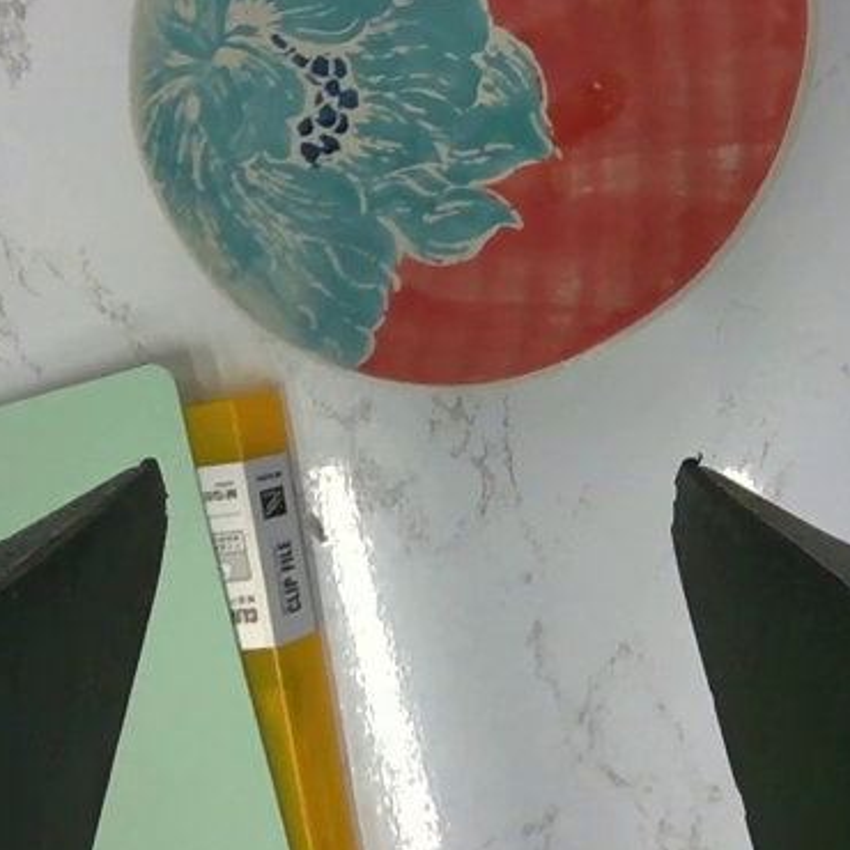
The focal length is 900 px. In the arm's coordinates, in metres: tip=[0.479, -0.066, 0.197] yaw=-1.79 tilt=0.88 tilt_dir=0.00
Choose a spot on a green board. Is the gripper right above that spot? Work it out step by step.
Green board: at (189, 839)
Where the gripper would land: (551, 416)
Offset right in the image ≈ -0.142 m
Offset up in the image ≈ -0.168 m
Image right, in the arm's axes = (cos(yaw), sin(yaw)) = (cos(-1.79), sin(-1.79)) = (-0.217, -0.976)
Image up, in the arm's axes = (-sin(yaw), cos(yaw)) = (0.976, -0.217)
Move = offset right × image right + offset up × image up = -0.142 × (-0.217, -0.976) + (-0.168) × (0.976, -0.217) = (-0.133, 0.175) m
Target = tip + move = (0.479, -0.066) + (-0.133, 0.175) = (0.346, 0.109) m
Distance to move = √((-0.133)² + 0.175²) = 0.220 m
Lined up (within 0.02 m)? 0.220 ≥ 0.02, so no
